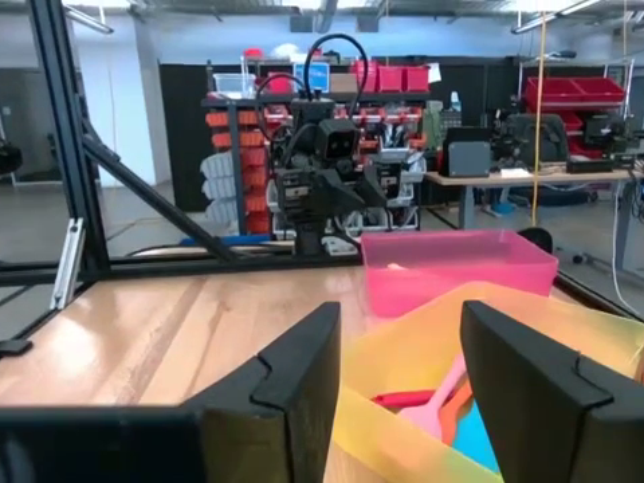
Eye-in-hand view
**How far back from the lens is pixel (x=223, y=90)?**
2749mm

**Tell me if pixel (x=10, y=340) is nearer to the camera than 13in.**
no

